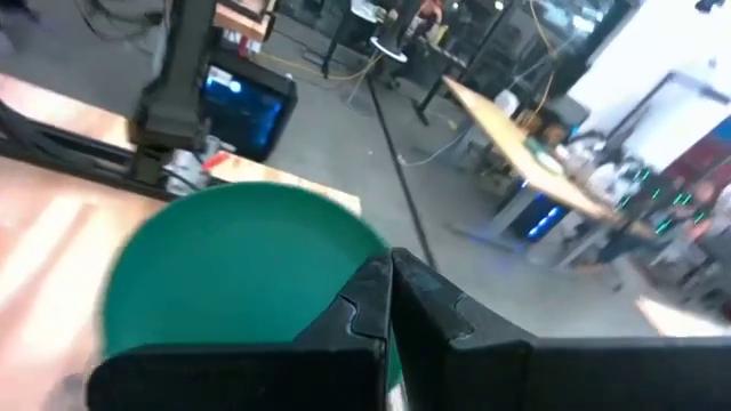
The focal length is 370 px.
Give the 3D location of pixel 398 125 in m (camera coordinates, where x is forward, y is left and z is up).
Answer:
(4.032, -0.368, 0.838)

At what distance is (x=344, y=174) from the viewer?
8.804ft

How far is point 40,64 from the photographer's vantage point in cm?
183.3

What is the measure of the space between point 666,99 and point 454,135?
1.967 m

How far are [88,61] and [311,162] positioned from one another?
1380mm

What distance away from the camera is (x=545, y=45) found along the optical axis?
3608mm

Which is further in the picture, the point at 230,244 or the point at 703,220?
the point at 703,220

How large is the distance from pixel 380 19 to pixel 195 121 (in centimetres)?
342.2

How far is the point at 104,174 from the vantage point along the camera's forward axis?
21.00 inches

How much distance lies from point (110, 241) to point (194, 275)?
268 mm

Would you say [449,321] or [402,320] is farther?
[402,320]

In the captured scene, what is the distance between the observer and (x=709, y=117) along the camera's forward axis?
10.090 ft

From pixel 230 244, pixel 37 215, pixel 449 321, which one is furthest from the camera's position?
pixel 37 215

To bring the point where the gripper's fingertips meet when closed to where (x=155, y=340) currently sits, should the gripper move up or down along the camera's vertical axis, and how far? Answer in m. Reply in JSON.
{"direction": "down", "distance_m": 0.089}

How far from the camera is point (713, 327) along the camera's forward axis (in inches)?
62.53

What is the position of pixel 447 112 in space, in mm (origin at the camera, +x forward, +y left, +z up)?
(4858, -1085, 1175)

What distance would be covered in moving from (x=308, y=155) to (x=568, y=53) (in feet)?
9.076

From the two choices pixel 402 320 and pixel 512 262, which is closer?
pixel 402 320

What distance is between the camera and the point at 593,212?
99.42 inches

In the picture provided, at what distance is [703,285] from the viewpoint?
3.955 m

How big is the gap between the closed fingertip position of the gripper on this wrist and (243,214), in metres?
0.212

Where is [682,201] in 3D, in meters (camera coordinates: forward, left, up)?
(3.047, -2.634, 0.008)

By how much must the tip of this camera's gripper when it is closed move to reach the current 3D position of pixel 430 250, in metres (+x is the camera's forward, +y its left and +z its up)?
(2.355, -0.426, -0.298)

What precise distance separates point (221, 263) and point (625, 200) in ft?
11.112

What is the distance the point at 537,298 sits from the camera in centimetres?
269.9

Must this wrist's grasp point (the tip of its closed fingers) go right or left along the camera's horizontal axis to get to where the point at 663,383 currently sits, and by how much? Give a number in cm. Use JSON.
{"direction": "right", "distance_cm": 1.8}

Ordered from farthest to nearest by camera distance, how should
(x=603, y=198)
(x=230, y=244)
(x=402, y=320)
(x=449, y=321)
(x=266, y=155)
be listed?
(x=603, y=198), (x=266, y=155), (x=230, y=244), (x=402, y=320), (x=449, y=321)
